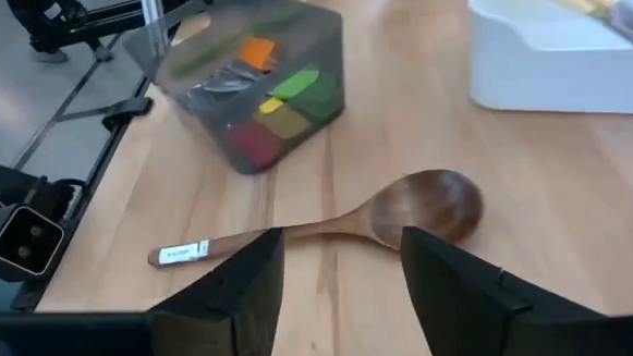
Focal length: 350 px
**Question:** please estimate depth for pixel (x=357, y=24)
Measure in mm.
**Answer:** 419

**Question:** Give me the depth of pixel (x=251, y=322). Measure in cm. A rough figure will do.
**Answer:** 7

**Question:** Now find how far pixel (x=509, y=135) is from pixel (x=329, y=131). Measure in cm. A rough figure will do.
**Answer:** 14

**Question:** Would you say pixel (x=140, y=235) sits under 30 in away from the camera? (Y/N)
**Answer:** Y

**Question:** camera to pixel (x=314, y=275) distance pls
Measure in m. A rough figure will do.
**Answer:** 0.23

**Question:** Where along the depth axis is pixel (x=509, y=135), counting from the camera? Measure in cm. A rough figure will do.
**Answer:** 27

